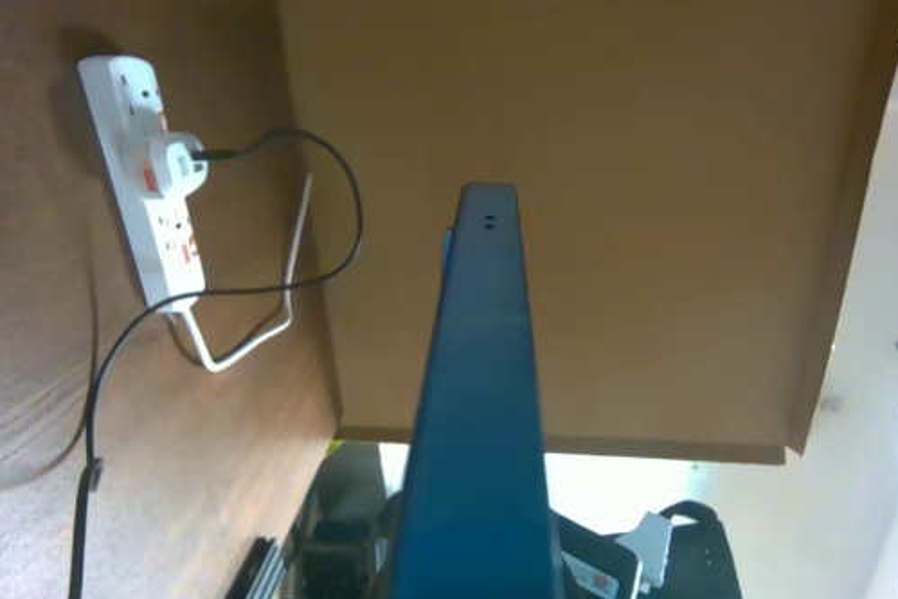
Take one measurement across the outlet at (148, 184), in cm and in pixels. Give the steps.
Real size ≈ 19.3 cm
Opposite edges: (112, 57), (179, 294)
Size in pixels = sqrt((179 - 112)^2 + (294 - 57)^2) = 246 px
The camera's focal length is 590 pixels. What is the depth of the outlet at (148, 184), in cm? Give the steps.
Distance from the camera = focal length * real size / size in pixels = 590 * 19.3 / 246 = 46.3 cm
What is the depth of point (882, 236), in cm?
221.0
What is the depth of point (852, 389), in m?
2.489
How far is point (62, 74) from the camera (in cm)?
41.4
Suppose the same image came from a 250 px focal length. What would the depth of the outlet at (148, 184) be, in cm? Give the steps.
Distance from the camera = focal length * real size / size in pixels = 250 * 19.3 / 246 = 19.6 cm
